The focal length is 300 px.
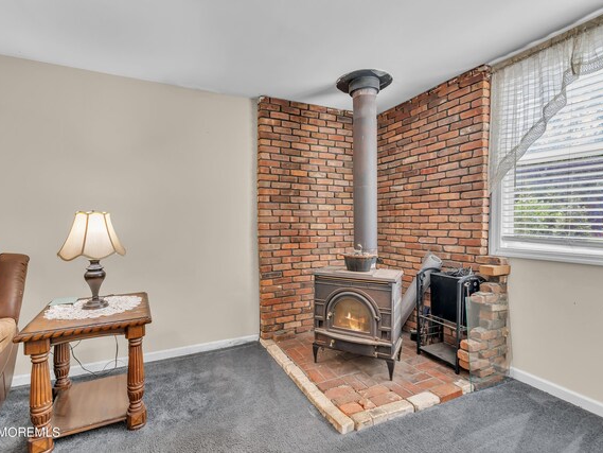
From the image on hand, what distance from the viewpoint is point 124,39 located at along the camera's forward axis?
6.46ft

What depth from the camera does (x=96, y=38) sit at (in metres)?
1.95

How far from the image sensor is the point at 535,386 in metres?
2.17

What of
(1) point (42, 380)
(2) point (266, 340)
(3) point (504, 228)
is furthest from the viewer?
(2) point (266, 340)

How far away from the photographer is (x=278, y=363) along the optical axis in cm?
254

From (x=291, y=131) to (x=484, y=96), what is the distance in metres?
1.66

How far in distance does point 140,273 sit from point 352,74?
240 centimetres

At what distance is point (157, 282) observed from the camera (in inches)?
102

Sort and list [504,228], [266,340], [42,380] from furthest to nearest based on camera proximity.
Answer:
[266,340] > [504,228] > [42,380]

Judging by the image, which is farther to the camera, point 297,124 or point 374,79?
point 297,124

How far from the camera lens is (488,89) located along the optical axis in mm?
2404

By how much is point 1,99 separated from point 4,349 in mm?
1734

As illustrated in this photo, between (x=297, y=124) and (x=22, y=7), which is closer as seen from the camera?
(x=22, y=7)

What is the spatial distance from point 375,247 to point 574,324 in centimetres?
135

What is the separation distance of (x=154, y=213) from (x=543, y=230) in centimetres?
299

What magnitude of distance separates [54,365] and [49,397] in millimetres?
533

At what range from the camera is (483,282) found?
2368mm

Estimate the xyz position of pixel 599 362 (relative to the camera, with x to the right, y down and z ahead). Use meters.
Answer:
(1.80, 0.82, 1.89)

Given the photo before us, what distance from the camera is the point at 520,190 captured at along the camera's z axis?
2318 mm

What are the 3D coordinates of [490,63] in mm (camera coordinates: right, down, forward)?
(1435, -1246, 2357)

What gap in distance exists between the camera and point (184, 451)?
5.18 ft

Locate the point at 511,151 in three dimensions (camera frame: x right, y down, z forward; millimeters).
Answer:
(1503, -540, 2222)

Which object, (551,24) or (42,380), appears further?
(551,24)
